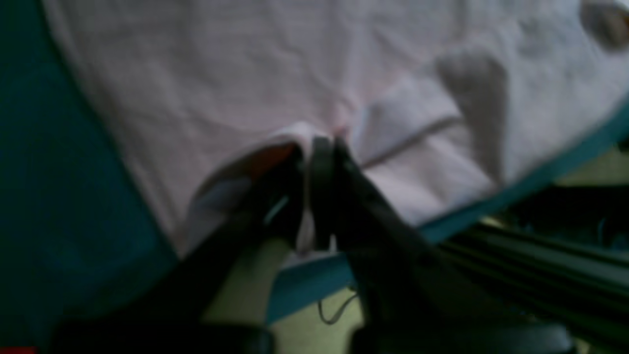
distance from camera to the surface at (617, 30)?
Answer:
about 21.8 centimeters
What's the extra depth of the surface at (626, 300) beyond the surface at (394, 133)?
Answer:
about 2.9 centimeters
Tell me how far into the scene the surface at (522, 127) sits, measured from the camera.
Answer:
about 19.8 centimeters
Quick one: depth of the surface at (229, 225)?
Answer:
about 7.3 centimeters
